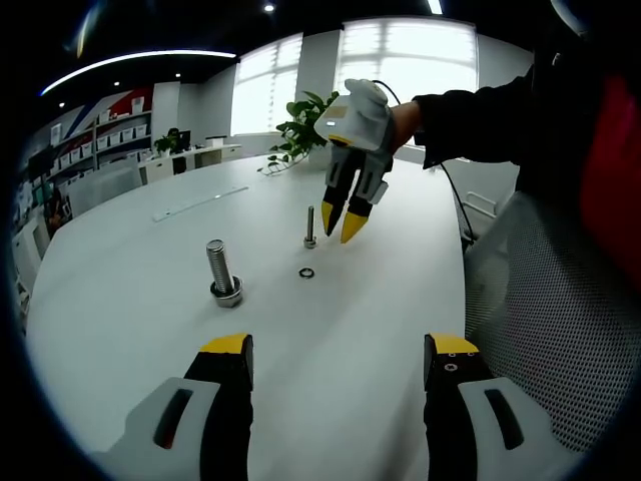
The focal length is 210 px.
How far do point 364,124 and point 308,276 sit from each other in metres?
0.181

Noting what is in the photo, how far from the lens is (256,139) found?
3.285 metres

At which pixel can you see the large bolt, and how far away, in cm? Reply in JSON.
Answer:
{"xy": [219, 271], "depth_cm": 17.7}

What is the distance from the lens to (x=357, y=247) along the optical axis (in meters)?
0.325

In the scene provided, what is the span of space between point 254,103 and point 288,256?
408.4 cm

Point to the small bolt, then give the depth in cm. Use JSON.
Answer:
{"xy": [309, 225], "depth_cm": 29.7}

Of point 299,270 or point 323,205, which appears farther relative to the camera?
point 323,205

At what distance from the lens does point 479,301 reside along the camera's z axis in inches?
9.00

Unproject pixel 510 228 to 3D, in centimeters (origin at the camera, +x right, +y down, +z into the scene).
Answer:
(26.1, -2.4, 23.2)

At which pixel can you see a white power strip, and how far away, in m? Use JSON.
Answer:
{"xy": [200, 200], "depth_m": 0.469}

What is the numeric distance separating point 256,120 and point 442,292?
13.408ft

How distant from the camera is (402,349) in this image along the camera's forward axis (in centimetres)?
16.9

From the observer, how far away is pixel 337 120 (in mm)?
190

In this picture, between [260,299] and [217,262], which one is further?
[260,299]

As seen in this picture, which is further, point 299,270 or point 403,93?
point 403,93

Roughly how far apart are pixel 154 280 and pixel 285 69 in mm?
3790

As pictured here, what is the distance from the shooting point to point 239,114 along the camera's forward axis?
3318 millimetres

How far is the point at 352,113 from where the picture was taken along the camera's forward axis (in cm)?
18.4

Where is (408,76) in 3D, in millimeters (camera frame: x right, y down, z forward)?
(900, -2039, 1841)

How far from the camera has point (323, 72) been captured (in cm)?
226.7
